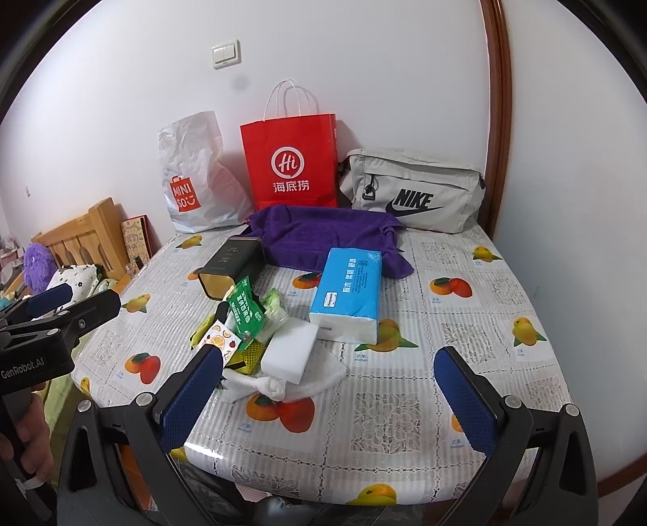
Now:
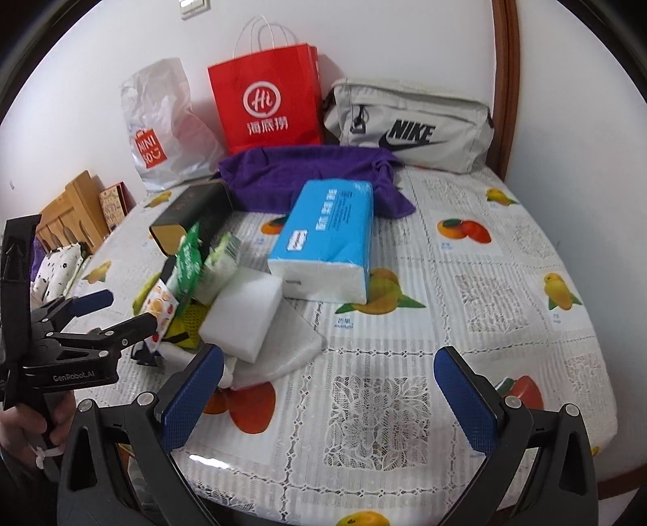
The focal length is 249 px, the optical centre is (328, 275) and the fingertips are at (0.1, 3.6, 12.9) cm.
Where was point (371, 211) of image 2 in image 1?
[380, 275]
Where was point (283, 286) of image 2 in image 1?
[318, 331]
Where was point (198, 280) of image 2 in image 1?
[262, 326]
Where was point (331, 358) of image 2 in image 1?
[353, 381]
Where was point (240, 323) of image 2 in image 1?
[290, 357]
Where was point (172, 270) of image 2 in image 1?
[227, 313]
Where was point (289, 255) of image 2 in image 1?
[325, 310]
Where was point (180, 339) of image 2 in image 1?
[238, 366]
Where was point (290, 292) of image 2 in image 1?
[322, 335]
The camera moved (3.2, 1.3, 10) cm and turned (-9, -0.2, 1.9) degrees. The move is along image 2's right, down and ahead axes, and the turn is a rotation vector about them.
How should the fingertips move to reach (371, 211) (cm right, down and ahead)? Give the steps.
Match in image 1: (380, 275)
Lens distortion: too large to triangulate
Depth ≈ 27.4 cm
Right of the camera ≈ 4.8 cm
Down from the camera ≈ -7.3 cm
From the fingertips = (right, down, depth) - fingertips = (4.8, -7.3, 27.4) - (0.1, 3.6, 12.9) = (4.7, -10.9, 14.5) cm
Would closing now pinch that exact spot? no
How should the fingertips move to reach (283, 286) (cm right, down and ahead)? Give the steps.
Match in image 1: (318, 331)
Lens distortion: small
Without the rotation = (318, 331) rotated by (9, 0.2, -1.9) degrees = (320, 291)
Disparity in x = 320 - 283 = 37 px
Pixels from centre = 320 - 328 = -8 px
Depth = (focal length · move right - pixels from centre · move ahead) / disparity = (249 · 3.2 - (-8) · 10) / 37 = (796.8 - (-80)) / 37 = 876.8 / 37 = 23.7 cm
Right of the camera = (x - centre x) · depth / focal length = (283 - 328) · 23.7 / 249 = -4.3 cm
Down from the camera = (y - centre y) · depth / focal length = (286 - 275) · 23.7 / 249 = 1.0 cm
From the fingertips = (right, down, depth) - fingertips = (-4.3, 1.0, 23.7) - (0.1, 3.6, 12.9) = (-4.4, -2.6, 10.8) cm
Would closing now pinch that exact spot? no
